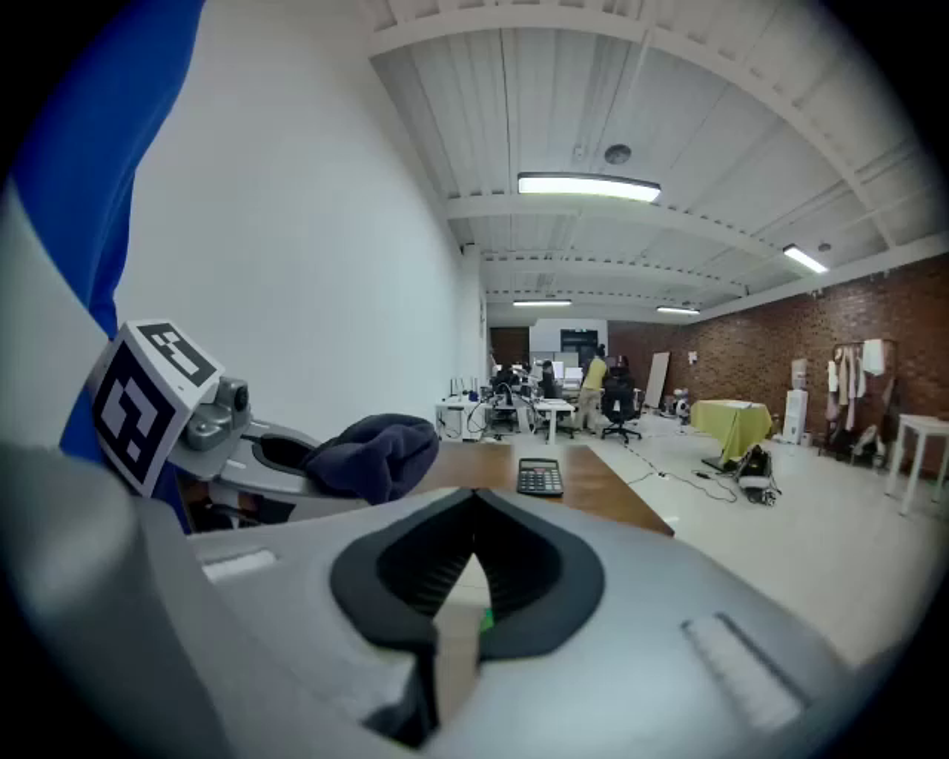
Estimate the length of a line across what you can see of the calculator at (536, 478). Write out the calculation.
True size ≈ 12.5 cm
Endpoints: (516, 478), (561, 478)
Size in pixels = 561 − 516 = 45 px
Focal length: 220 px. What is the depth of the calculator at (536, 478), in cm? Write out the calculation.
Distance = focal length × true size ÷ size in pixels = 220 × 12.5 ÷ 45 = 61.1 cm
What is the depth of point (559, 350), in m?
4.755
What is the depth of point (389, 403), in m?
1.260
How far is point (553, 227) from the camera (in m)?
2.500
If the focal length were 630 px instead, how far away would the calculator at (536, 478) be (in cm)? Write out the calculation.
Distance = focal length × true size ÷ size in pixels = 630 × 12.5 ÷ 45 = 175.0 cm
